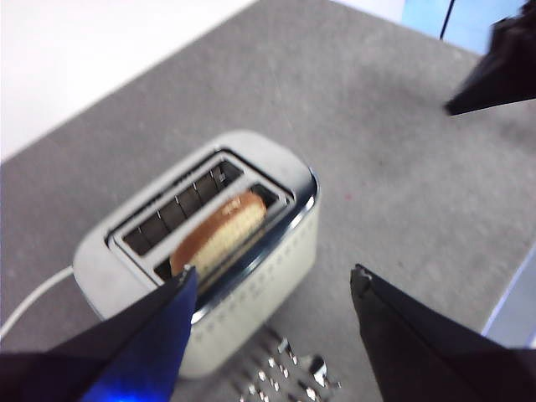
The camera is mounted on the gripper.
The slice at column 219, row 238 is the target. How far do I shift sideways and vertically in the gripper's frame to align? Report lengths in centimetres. Left by 5.0 cm and down by 7.9 cm
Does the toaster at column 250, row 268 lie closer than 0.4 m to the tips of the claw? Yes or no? Yes
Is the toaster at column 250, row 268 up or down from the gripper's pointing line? Down
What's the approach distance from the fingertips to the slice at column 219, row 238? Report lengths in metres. About 0.194 m
